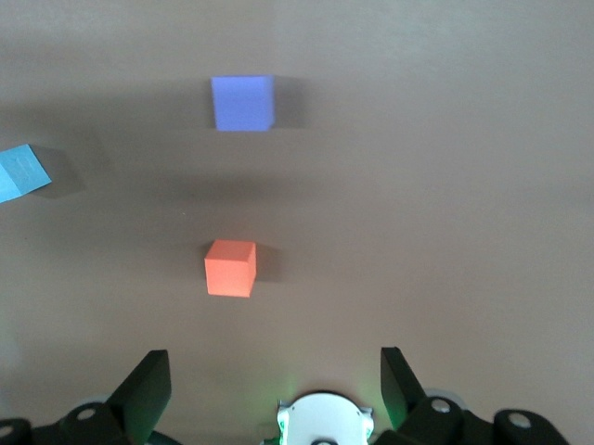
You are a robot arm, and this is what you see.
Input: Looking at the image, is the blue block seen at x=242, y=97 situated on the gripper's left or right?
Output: The answer is left.
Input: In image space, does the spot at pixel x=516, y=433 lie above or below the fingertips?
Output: The spot at pixel x=516, y=433 appears below the fingertips in the image.
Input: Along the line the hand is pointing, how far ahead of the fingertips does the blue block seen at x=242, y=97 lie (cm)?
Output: 26.4 centimeters more.
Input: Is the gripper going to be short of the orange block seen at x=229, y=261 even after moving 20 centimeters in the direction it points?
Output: Yep.
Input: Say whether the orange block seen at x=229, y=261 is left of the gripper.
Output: Yep.
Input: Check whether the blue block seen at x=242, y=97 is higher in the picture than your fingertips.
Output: Yep.
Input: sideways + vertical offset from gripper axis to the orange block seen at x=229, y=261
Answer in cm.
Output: Move 8.5 centimeters left and 3.4 centimeters down.
